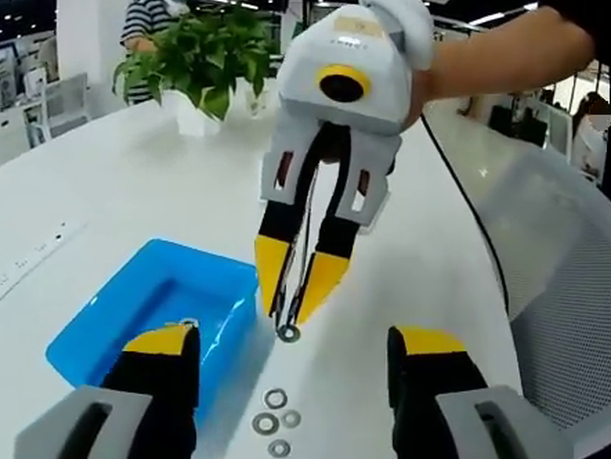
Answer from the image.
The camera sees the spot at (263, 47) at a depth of 55.3 centimeters.
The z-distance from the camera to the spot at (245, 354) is 23.2 centimeters.
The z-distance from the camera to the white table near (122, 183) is 45.4 centimeters.
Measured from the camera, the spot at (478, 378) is 6.8 centimeters away.
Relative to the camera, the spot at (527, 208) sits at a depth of 35.2 centimeters.
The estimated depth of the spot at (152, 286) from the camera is 26.4 centimeters.
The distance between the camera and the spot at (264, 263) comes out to 17.0 centimeters.
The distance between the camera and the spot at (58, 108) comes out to 156.4 centimeters.
